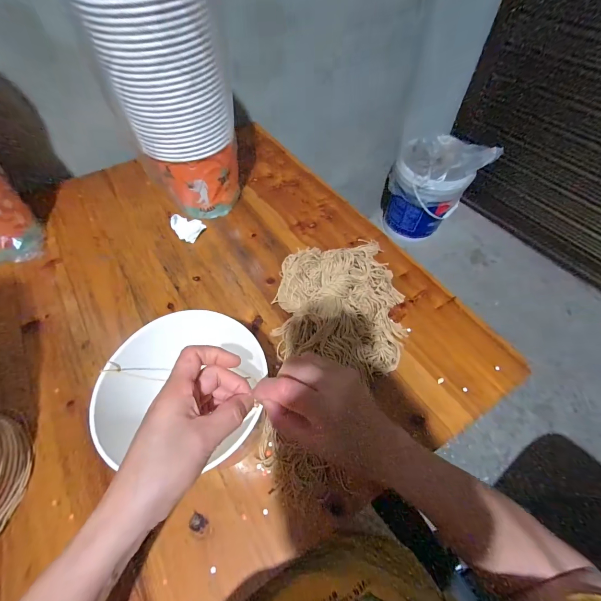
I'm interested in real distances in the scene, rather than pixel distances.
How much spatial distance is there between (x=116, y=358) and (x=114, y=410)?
0.171ft

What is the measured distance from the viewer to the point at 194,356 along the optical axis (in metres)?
0.24

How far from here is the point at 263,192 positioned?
25.53 inches

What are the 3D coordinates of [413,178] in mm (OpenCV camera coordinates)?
(448, -483, 1200)

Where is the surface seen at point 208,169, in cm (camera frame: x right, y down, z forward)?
(-16.4, -23.1, 52.6)

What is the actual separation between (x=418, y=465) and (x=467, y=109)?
1626 millimetres

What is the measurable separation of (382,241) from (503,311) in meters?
1.10

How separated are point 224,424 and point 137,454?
6.0 centimetres

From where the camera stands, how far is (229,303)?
49.1 centimetres

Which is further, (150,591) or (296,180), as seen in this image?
(296,180)

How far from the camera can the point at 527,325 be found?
1.28 m

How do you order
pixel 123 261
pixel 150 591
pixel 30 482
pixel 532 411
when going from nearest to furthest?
pixel 150 591, pixel 30 482, pixel 123 261, pixel 532 411

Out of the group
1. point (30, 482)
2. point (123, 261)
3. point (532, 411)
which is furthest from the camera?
point (532, 411)

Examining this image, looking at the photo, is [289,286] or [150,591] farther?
[289,286]

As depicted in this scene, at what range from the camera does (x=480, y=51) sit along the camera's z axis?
1206mm

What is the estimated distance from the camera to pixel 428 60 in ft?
3.62

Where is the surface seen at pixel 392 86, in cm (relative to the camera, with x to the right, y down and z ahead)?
(34.6, -81.0, 115.0)

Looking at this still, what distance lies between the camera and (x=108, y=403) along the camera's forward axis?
0.28 metres

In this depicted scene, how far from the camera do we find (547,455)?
2.528 feet

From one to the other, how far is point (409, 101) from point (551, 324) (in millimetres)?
1069

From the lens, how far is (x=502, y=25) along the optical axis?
3.746ft

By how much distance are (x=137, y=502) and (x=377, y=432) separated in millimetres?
255
